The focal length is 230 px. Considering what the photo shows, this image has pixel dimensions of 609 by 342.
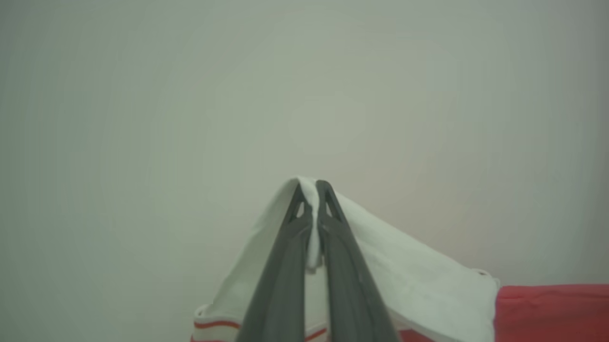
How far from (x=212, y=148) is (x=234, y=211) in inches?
2.71

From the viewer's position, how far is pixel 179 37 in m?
0.237

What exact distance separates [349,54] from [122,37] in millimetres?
255

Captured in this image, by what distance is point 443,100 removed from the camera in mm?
307

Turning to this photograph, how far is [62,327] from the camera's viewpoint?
210 millimetres

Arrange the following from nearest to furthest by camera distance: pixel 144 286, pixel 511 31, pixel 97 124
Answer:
pixel 97 124 → pixel 144 286 → pixel 511 31

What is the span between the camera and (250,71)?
0.240 m

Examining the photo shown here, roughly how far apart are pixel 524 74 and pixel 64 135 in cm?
55.3

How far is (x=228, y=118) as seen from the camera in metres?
0.228

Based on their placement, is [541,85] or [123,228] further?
[541,85]

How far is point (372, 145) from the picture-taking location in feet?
1.027

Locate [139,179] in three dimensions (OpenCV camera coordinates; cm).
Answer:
(-15.9, -0.1, 21.8)

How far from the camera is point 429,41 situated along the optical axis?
291 millimetres

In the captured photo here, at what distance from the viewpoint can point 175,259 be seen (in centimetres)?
23.6

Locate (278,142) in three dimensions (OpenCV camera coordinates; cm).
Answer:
(-2.9, -4.4, 25.8)

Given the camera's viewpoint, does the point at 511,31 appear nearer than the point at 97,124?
No

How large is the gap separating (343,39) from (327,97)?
71 millimetres
